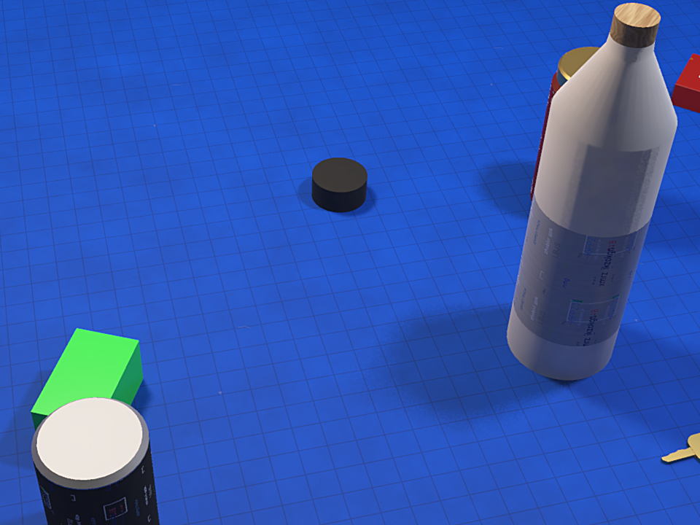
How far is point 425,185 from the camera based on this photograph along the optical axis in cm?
112.2

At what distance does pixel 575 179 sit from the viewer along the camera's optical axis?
81.7 centimetres

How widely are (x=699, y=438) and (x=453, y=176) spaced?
35.9cm

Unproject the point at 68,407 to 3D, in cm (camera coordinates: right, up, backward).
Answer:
(-18.4, -9.4, -76.5)

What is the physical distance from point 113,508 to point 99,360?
0.546ft

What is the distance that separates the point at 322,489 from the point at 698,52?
0.735 meters

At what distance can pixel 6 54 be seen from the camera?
1.255m

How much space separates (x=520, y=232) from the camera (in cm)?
107.8

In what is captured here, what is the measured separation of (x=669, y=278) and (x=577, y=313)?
0.185m

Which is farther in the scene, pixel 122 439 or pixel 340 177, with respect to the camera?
pixel 340 177

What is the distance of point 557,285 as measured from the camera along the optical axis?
34.81 inches

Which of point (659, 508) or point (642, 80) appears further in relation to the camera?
point (659, 508)

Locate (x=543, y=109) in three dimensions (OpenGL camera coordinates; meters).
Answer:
(0.202, 0.159, -1.222)

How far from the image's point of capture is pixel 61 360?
88.2 cm

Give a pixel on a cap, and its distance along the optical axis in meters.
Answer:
[339, 184], 1.079 meters

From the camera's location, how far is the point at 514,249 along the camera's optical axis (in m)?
1.061

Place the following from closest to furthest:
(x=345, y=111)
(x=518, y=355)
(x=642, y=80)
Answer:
1. (x=642, y=80)
2. (x=518, y=355)
3. (x=345, y=111)

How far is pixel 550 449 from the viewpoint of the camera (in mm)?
896

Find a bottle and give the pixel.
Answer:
(593, 203)
